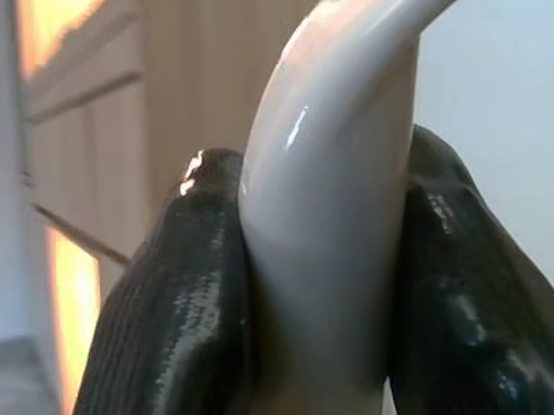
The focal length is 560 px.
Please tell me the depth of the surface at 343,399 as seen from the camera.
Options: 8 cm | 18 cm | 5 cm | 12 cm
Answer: 8 cm
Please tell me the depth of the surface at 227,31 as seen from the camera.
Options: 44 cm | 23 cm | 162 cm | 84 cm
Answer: 84 cm
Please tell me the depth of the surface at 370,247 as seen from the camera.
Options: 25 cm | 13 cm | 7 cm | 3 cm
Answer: 7 cm
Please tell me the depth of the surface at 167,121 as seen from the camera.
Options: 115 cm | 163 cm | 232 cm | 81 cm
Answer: 81 cm
